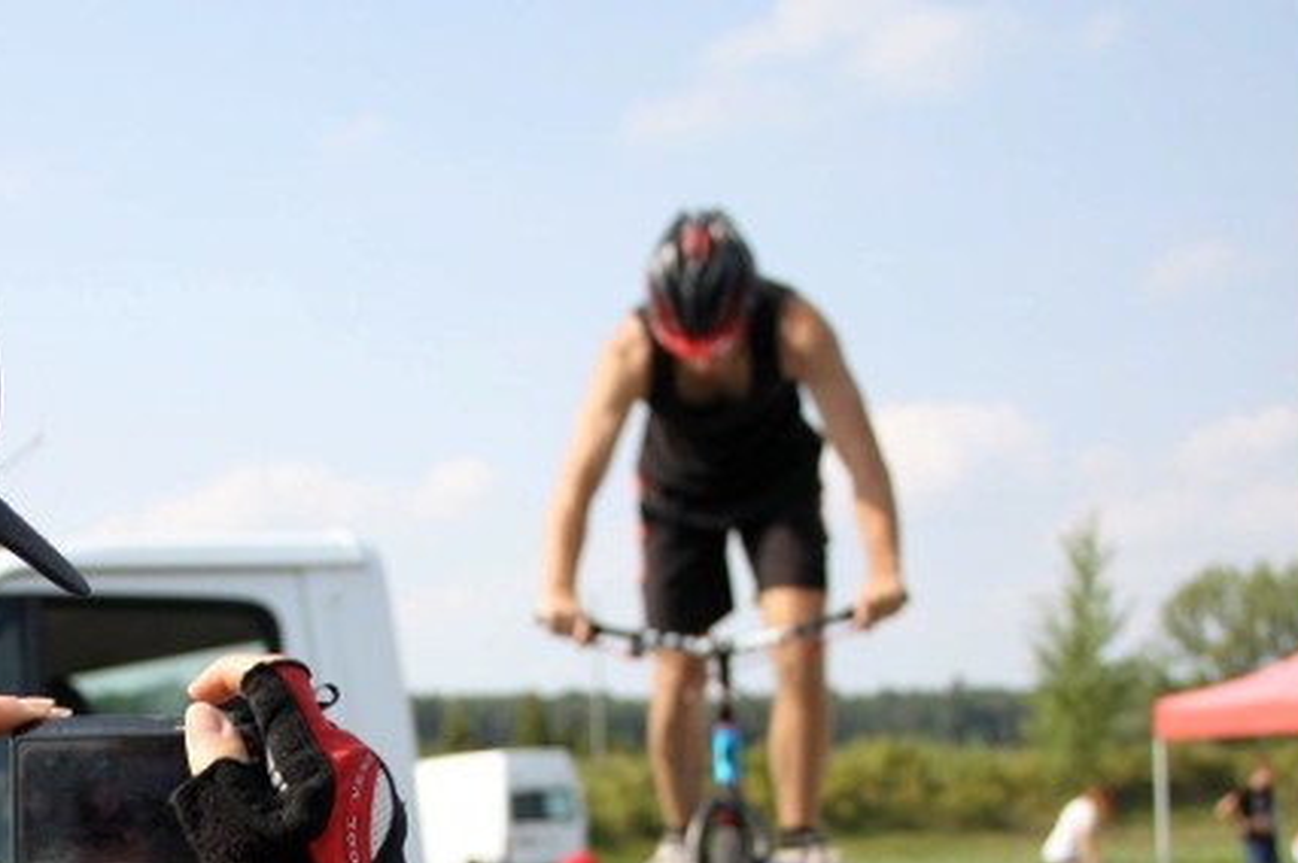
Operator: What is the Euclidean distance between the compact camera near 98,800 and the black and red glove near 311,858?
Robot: 0.16 meters
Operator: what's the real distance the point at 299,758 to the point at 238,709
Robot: 0.06 meters
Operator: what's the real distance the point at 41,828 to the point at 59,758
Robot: 0.03 meters
